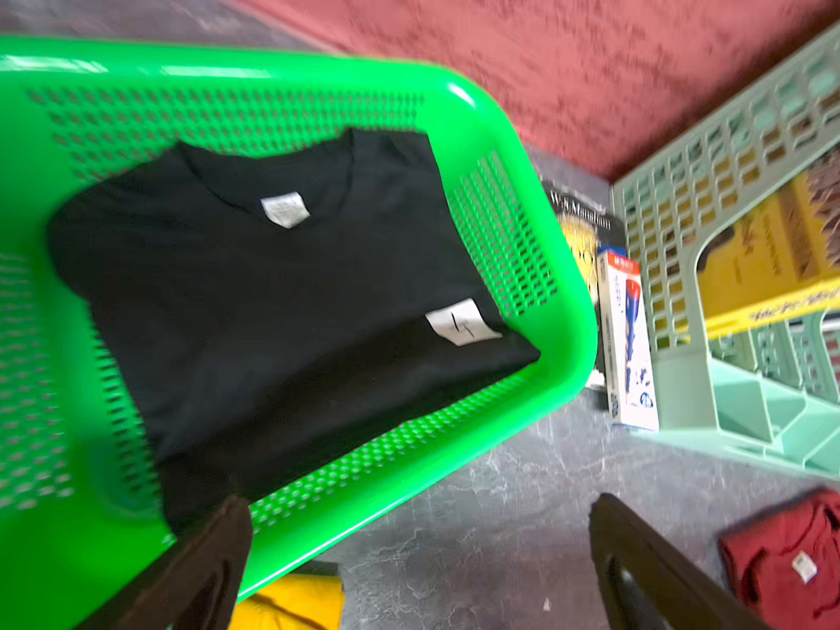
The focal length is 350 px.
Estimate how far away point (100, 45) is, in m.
0.188
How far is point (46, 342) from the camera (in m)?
0.208
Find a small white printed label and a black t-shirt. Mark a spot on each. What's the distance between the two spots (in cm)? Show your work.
Small white printed label: pixel (286, 211), depth ≈ 28.6 cm
Black t-shirt: pixel (280, 350), depth ≈ 24.6 cm
Offset in the image plane ≈ 10.2 cm
Depth offset = 28.6 - 24.6 = 4.0 cm
Total distance = √(offset in the image plane² + depth offset²) = √(10.2² + 4.0²) = 11.0 cm
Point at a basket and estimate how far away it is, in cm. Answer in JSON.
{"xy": [41, 114], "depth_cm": 18.8}
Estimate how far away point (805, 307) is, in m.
0.307
